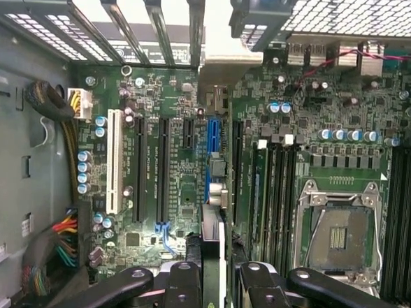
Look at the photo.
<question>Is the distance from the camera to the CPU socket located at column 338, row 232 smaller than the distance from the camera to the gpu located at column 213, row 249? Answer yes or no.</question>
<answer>No</answer>
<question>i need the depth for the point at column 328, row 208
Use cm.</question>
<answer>I'd estimate 24.3 centimetres.</answer>
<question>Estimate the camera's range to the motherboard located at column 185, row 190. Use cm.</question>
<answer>Roughly 23.9 centimetres.</answer>
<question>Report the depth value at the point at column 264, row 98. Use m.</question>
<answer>Depth: 0.238 metres.</answer>
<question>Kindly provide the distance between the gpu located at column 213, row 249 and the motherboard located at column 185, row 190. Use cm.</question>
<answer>Close to 11.4 centimetres.</answer>
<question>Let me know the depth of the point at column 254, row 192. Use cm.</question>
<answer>Roughly 24.0 centimetres from the viewpoint.</answer>
